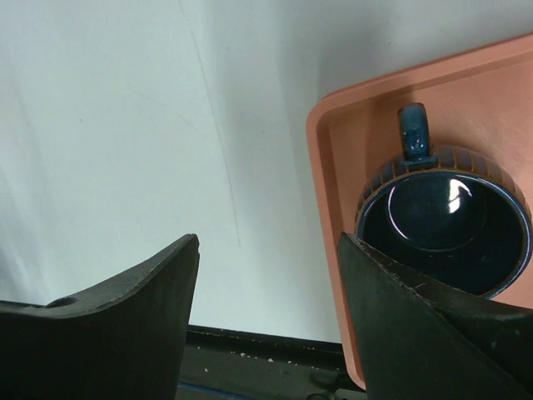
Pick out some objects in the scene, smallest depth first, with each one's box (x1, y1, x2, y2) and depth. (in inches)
- pink plastic tray: [306, 34, 533, 388]; 7.6 in
- dark blue ceramic mug: [355, 103, 532, 298]; 7.9 in

